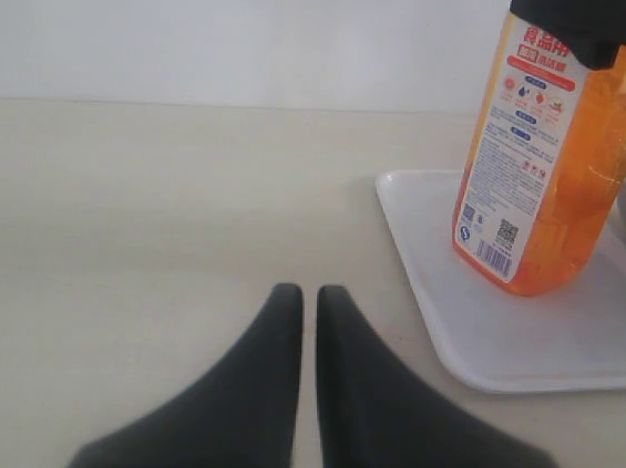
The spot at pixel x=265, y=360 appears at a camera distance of 8.4 centimeters.
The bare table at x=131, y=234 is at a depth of 44.2 centimeters.
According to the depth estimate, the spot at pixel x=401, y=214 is 48.0 centimeters from the camera.
